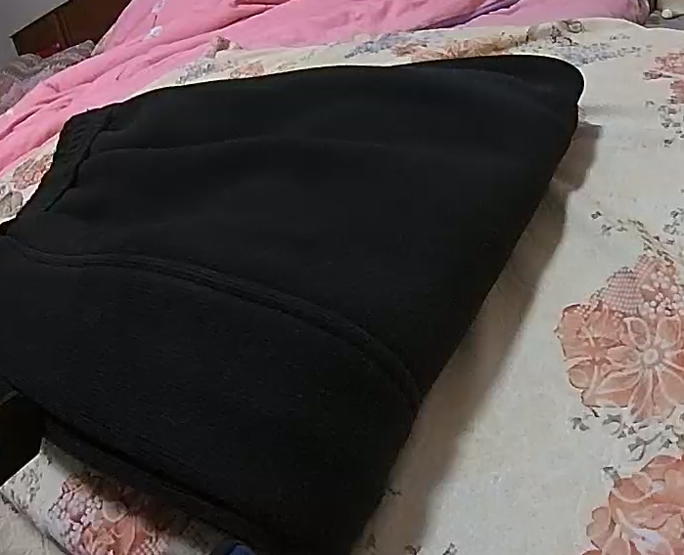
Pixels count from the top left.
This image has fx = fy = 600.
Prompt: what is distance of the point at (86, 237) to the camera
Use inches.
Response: Roughly 10.0 in.

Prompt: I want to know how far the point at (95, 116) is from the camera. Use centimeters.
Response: The depth is 37.4 cm.

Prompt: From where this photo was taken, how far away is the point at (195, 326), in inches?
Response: About 6.6 in from the camera.

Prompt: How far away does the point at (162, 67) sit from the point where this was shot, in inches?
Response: Estimated at 44.5 in.

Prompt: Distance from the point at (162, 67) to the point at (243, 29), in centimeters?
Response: About 19.9 cm, straight-line.

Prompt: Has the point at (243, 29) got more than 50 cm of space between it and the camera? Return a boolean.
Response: true

